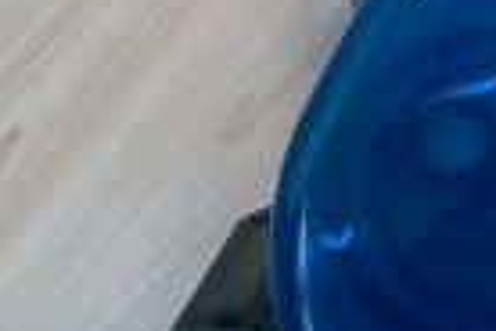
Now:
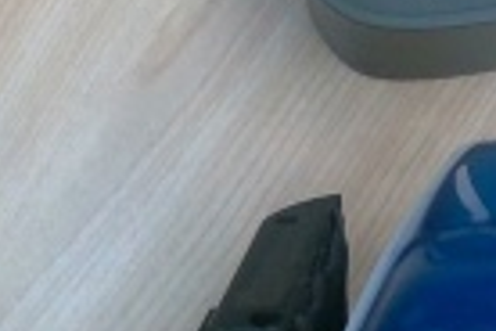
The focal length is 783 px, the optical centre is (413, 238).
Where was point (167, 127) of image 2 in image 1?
[241, 181]
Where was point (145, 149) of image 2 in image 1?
[220, 198]
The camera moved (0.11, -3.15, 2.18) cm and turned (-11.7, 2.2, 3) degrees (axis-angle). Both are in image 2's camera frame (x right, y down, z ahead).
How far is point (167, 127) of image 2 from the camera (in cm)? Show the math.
Match in image 1: (241, 181)
Lens distortion: small
Corrected for the turn = (241, 181) rotated by (11.7, -2.2, -3) degrees = (195, 25)
Parallax in y = 25 - 127 = -102 px
Pixels from centre = 25 - 238 = -213 px
Depth = (focal length × move down - pixels from centre × move ahead) / parallax = (783 × (-3.15) - (-213) × 2.18) / (-102) = (-2466.45 - (-464.34)) / (-102) = -2002.11 / (-102) = 19.6 cm
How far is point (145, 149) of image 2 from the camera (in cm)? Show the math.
Match in image 1: (220, 198)
Lens distortion: small
Corrected for the turn = (220, 198) rotated by (11.7, -2.2, -3) degrees = (175, 44)
Parallax in y = 44 - 149 = -105 px
Pixels from centre = 44 - 238 = -194 px
Depth = (focal length × move down - pixels from centre × move ahead) / parallax = (783 × (-3.15) - (-194) × 2.18) / (-105) = (-2466.45 - (-422.92)) / (-105) = -2043.53 / (-105) = 19.5 cm
